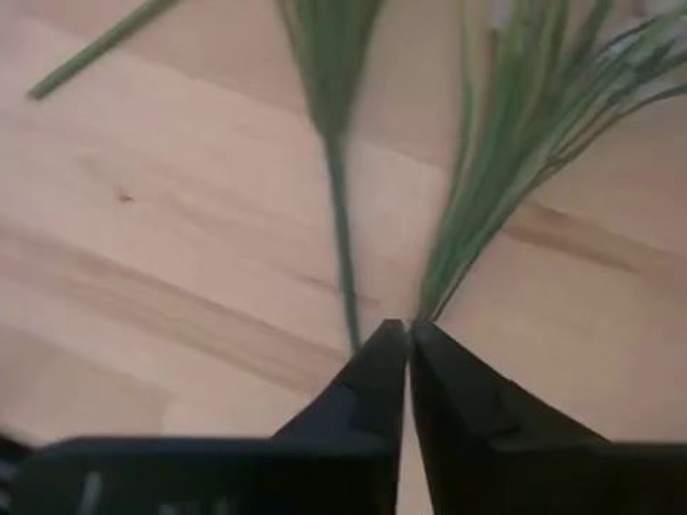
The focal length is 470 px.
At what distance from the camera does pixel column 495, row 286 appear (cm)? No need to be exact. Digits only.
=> 21
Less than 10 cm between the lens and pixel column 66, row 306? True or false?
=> False.
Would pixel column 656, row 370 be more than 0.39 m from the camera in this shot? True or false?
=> False.
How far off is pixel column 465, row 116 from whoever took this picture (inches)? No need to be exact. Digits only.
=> 8
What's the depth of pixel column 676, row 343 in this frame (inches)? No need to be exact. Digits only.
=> 8
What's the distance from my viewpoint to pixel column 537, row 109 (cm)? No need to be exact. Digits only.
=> 21
